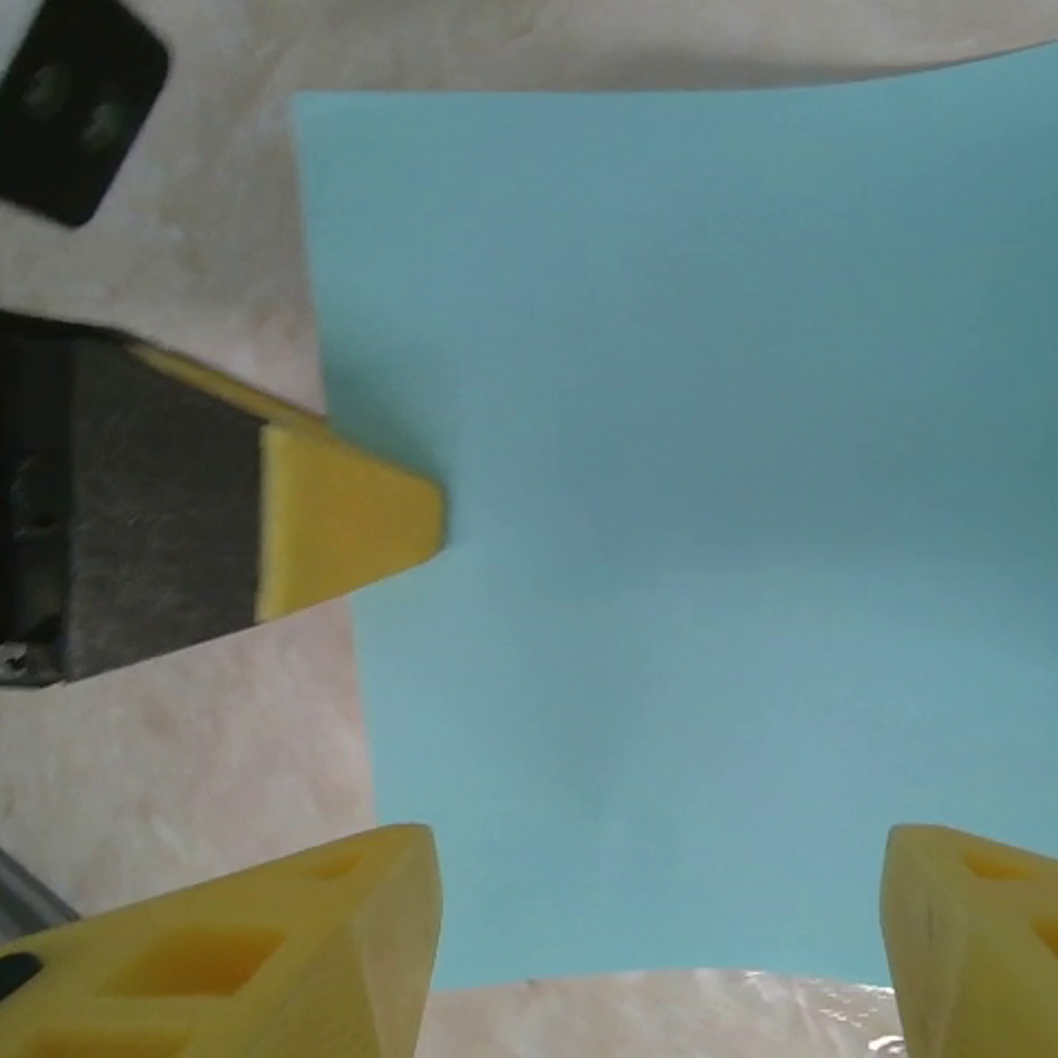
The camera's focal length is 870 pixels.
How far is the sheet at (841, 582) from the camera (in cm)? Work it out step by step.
Actual size ~ 20.4 cm
Edges: (794, 92), (880, 983)
Size in pixels = sqrt((880 - 794)**2 + (983 - 92)**2) = 895 px
Distance from the camera = focal length * actual size / size in pixels = 870 * 20.4 / 895 = 19.8 cm
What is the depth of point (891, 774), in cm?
18.4
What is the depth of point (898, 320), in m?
0.19
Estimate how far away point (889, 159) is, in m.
0.19
